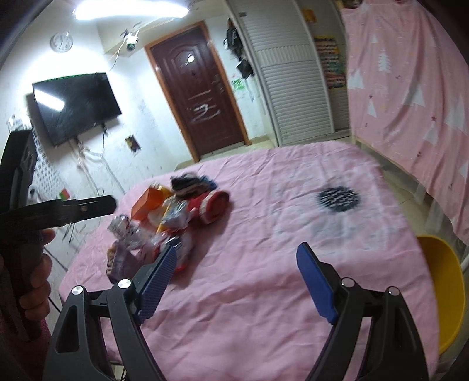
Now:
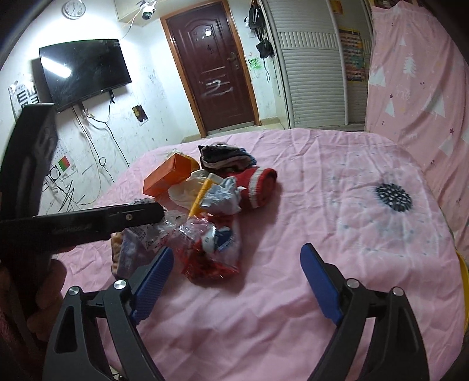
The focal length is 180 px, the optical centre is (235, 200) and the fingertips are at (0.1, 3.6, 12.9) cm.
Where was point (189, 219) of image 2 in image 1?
[157, 234]
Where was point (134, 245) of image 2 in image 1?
[124, 253]
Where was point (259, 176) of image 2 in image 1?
[209, 198]
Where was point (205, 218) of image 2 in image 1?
[167, 233]
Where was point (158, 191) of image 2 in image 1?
[141, 216]
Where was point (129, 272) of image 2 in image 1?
[119, 273]
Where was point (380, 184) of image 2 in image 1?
[325, 189]
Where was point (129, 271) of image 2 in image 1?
[119, 273]
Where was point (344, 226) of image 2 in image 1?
[279, 231]
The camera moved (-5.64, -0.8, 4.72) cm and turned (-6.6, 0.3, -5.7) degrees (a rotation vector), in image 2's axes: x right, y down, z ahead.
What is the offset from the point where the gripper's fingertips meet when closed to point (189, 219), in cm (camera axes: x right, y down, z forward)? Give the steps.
Same point in image 1: (157, 234)
Lens distortion: too large to triangulate
Estimated depth ≈ 15.3 cm
Right of the camera = (x − centre x) × depth / focal length = (189 − 235) × 15.3 / 180 = -3.9 cm
Down from the camera = (y − centre y) × depth / focal length = (219 − 200) × 15.3 / 180 = 1.6 cm
Offset = (right, down, depth) − fingertips = (-3.9, 1.6, 15.3) − (0.1, 3.6, 12.9) = (-4.0, -2.0, 2.4) cm
Between the fingers? no
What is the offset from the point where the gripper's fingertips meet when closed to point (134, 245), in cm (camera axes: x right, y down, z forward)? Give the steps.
Same point in image 1: (124, 253)
Lens distortion: too large to triangulate
Estimated depth ≈ 13.5 cm
Right of the camera ≈ -8.7 cm
Down from the camera ≈ 4.0 cm
Offset = (right, down, depth) − fingertips = (-8.7, 4.0, 13.5) − (0.1, 3.6, 12.9) = (-8.8, 0.4, 0.6) cm
Between the fingers? no
